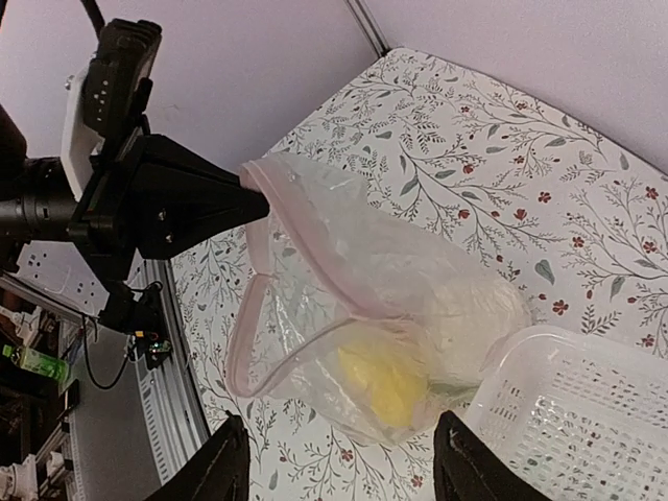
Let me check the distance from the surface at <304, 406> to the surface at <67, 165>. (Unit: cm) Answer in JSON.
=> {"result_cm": 37.8}
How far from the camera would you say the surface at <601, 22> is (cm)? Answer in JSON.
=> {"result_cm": 26.1}
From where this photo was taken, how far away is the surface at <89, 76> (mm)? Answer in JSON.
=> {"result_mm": 111}
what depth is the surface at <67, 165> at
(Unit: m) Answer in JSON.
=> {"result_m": 0.140}
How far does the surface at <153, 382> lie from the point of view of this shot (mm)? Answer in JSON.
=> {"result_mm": 578}
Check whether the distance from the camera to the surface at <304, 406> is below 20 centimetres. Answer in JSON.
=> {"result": false}
